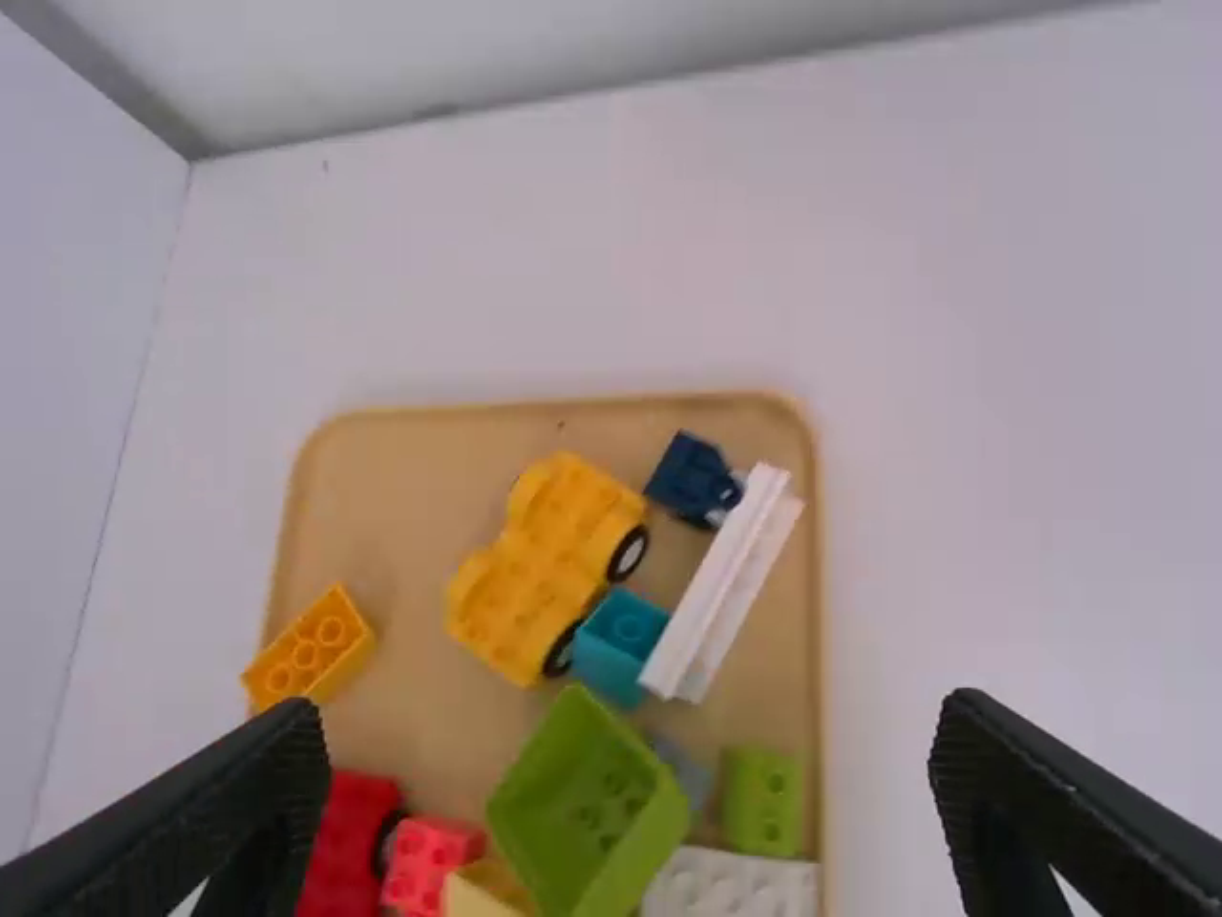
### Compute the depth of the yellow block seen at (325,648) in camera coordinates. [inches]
13.8

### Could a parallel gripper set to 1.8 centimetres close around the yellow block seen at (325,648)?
nope

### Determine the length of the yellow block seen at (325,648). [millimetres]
64

